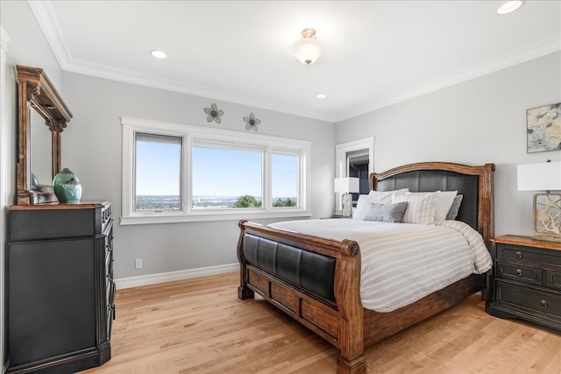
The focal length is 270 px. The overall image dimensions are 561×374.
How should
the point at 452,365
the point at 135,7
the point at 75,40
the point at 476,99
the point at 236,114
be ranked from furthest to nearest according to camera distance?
the point at 236,114
the point at 476,99
the point at 75,40
the point at 135,7
the point at 452,365

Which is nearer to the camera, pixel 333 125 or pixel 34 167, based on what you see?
pixel 34 167

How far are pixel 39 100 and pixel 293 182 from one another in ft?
11.6

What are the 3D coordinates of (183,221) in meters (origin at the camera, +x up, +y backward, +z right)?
(-0.47, -3.74, -1.32)

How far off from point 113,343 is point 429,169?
3850mm

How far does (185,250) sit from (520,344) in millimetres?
3570

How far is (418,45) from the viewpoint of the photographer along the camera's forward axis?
2719 mm

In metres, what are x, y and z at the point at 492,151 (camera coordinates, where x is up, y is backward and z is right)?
(0.41, -3.10, 2.39)

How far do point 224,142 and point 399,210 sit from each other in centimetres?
261

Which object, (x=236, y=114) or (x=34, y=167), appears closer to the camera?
(x=34, y=167)

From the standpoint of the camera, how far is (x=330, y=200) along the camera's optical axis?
5.22m

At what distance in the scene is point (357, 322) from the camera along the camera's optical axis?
68.4 inches

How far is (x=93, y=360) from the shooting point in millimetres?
1833

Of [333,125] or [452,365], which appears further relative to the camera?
[333,125]

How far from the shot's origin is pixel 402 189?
12.2ft

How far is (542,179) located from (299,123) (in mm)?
3286

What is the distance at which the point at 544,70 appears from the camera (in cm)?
274

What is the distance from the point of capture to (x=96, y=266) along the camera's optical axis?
6.10 ft

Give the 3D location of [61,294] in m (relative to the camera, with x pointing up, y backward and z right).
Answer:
(-0.69, -1.76, -1.40)

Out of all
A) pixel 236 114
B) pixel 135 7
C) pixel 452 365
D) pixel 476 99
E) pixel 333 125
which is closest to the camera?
pixel 452 365

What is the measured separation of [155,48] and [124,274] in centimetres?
264

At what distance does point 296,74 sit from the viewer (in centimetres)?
343

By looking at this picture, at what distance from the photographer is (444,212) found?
3.10 metres
